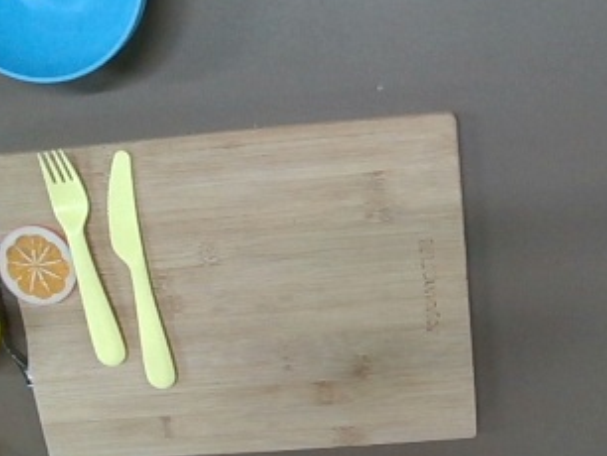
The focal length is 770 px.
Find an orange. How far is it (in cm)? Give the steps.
Location: (36, 258)
Edges: (35, 227), (35, 304)
Size in pixels = 304 - 227 = 77 px
Real size: about 5.7 cm
Depth = focal length * real size / size in pixels = 770 * 5.7 / 77 = 57.0 cm
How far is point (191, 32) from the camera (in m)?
0.516
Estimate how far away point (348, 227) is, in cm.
53.4
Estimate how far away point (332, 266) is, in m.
0.542
